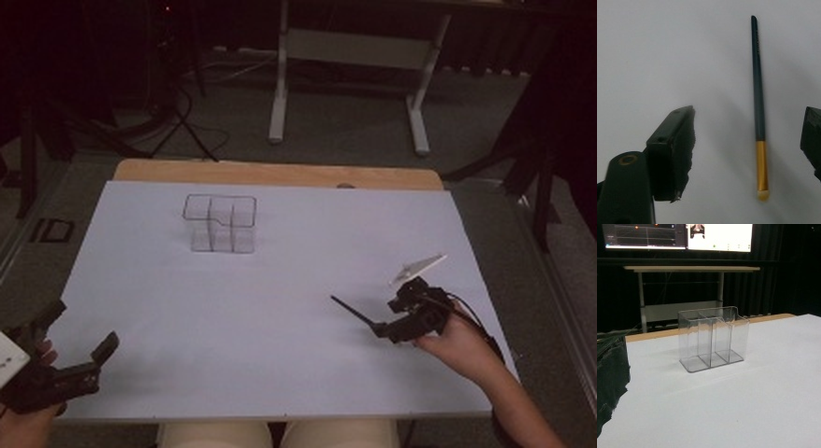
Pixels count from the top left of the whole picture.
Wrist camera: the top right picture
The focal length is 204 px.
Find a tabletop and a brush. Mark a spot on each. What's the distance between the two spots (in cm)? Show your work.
Tabletop: pixel (624, 56), depth ≈ 18.3 cm
Brush: pixel (758, 107), depth ≈ 16.3 cm
Difference across the image ≈ 12.8 cm
Depth difference = 18.3 − 16.3 = 2.0 cm
Distance = √(difference across the image² + depth difference²) = √(12.8² + 2.0²) = 13.0 cm
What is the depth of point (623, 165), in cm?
6.3
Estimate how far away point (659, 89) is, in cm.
17.5
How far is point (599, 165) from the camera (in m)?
0.167
